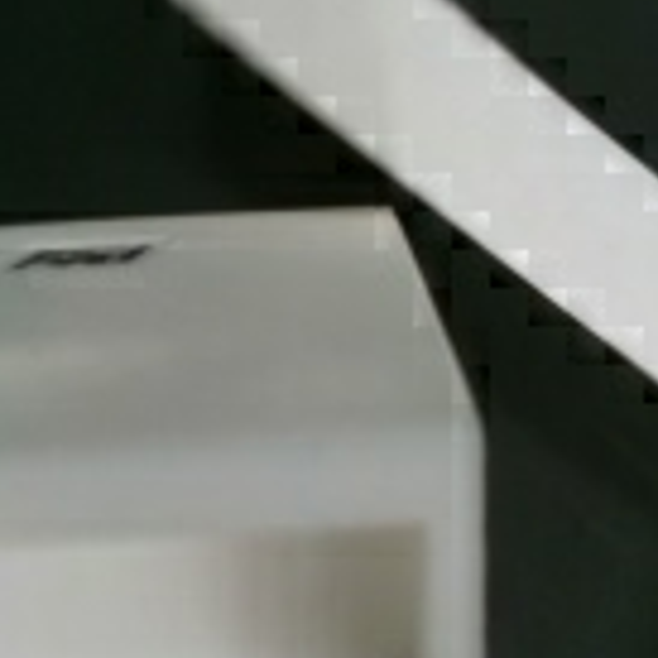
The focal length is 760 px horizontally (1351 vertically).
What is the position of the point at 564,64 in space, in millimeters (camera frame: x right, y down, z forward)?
(53, -34, 170)

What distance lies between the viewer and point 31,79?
171 mm

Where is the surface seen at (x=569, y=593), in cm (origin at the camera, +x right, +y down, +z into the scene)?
(5.9, 3.6, 18.1)

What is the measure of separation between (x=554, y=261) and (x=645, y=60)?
0.140ft

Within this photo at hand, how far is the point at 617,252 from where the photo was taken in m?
0.149

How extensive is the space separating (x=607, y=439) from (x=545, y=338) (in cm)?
2.1

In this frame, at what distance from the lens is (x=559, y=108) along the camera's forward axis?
14.6cm

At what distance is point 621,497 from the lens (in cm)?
17.8

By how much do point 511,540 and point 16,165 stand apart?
123mm

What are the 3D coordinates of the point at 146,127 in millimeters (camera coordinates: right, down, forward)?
(-40, -25, 172)

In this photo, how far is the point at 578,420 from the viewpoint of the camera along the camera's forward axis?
177mm

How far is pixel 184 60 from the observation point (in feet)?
0.559

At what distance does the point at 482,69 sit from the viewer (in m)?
0.146

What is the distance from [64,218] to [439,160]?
8.4cm

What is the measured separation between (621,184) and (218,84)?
0.087 m

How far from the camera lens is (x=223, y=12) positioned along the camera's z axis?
0.485 feet

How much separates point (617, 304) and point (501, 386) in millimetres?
33

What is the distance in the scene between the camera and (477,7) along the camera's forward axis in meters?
0.168
